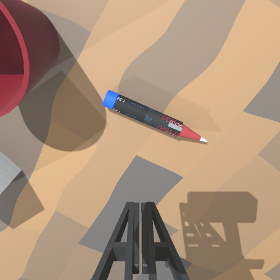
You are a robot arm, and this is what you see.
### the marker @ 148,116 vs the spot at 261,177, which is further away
spot at 261,177

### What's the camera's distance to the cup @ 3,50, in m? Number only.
0.186

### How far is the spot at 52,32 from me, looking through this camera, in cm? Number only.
16.7

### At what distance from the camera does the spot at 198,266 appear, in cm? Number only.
32.0

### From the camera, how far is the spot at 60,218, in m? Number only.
0.287

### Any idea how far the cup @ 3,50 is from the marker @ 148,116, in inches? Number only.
5.4

